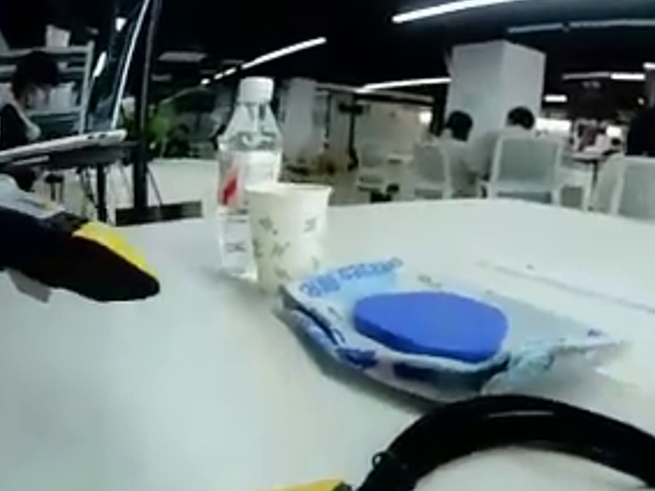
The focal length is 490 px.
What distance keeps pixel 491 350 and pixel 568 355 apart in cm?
4.3

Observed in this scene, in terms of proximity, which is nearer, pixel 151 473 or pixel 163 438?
pixel 151 473

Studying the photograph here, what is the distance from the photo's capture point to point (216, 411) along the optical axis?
0.762 feet

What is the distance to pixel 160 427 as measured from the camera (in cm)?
21.7

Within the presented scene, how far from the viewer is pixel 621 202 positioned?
2.19 meters

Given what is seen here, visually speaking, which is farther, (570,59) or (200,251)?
(570,59)

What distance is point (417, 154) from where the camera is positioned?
4.08 m

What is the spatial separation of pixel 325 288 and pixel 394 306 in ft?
0.20

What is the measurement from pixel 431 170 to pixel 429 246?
3454 millimetres

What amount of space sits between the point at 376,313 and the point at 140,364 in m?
0.16

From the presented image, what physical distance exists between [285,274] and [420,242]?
0.27 m

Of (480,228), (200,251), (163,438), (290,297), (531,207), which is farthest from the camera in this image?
(531,207)

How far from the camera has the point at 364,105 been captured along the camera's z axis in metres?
5.58

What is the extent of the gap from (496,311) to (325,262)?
0.24 m

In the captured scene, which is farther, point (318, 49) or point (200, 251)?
point (318, 49)

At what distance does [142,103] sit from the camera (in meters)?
0.96

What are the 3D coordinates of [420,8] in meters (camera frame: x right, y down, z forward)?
(0.839, -2.648, 5.012)

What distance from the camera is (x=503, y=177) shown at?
3.21 m

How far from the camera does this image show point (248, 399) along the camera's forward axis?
244mm

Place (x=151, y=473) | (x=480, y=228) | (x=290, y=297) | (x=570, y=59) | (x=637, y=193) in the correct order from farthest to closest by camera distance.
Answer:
(x=570, y=59) → (x=637, y=193) → (x=480, y=228) → (x=290, y=297) → (x=151, y=473)

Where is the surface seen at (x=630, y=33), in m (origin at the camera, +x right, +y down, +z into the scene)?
(3.327, -2.629, 4.619)

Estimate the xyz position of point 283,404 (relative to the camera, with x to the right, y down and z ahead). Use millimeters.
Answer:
(-26, 77, 238)

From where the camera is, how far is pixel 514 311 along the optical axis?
0.30m
